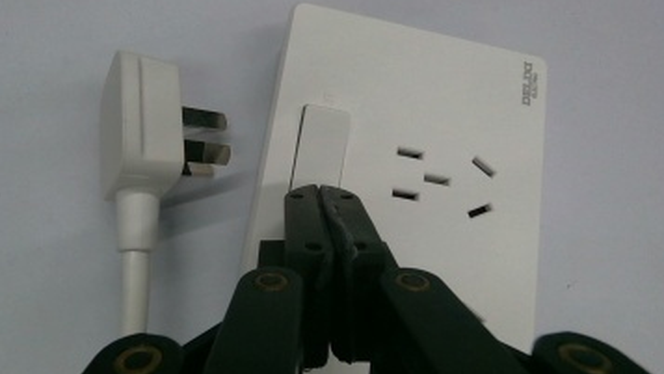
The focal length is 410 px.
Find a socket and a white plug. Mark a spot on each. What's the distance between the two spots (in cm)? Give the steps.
Socket: pixel (410, 112), depth ≈ 12.1 cm
White plug: pixel (149, 155), depth ≈ 10.1 cm
Offset in the image plane ≈ 7.3 cm
Depth offset = 12.1 - 10.1 = 2.0 cm
Straight-line distance = √(offset in the image plane² + depth offset²) = √(7.3² + 2.0²) = 7.6 cm
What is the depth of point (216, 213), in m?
0.134
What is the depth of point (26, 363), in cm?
12.1
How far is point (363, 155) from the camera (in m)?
0.117
